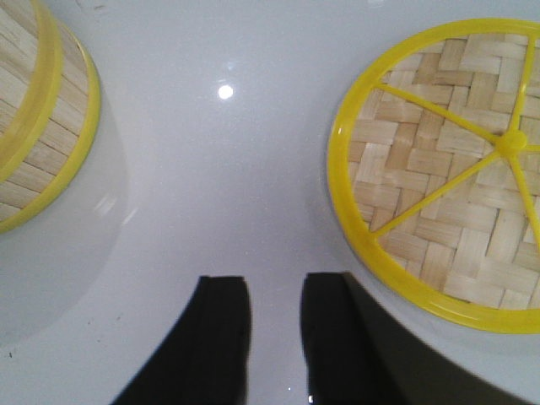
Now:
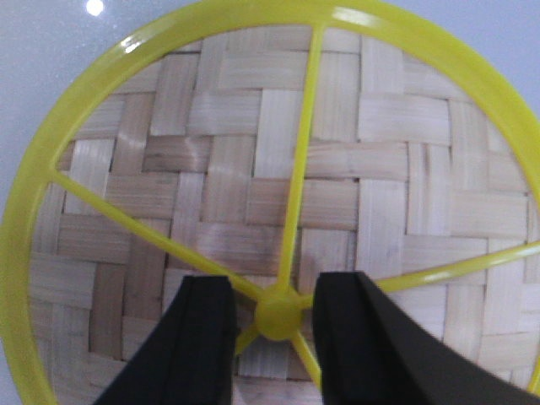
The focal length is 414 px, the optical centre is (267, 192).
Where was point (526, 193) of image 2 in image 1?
out of view
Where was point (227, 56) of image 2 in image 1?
[482, 42]
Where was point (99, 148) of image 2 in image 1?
[406, 74]
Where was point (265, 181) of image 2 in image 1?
[502, 93]
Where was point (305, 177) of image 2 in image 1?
[526, 94]
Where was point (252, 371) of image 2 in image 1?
[484, 182]
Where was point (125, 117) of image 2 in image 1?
[422, 62]
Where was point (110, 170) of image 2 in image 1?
[412, 83]
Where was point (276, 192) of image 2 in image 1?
[508, 98]
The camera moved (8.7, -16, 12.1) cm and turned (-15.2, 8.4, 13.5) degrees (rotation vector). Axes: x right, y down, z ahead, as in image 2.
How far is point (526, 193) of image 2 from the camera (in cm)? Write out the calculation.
Match in image 1: out of view, so can't triangulate
Depth ~ 14.9 cm
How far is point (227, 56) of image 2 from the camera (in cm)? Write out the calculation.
Match in image 1: (482, 42)
Lens distortion: small
Without the rotation = (482, 42) rotated by (15.2, -8.4, -13.5) degrees = (380, -130)
Parallax in y = -130 - 56 = -186 px
Pixels from centre = -130 - 192 = -322 px
Depth = (focal length * move down - pixels from centre * move ahead) / parallax = (414 * (-16) - (-322) * 12.1) / (-186) = (-6624 - (-3896.2)) / (-186) = -2727.8 / (-186) = 14.7 cm
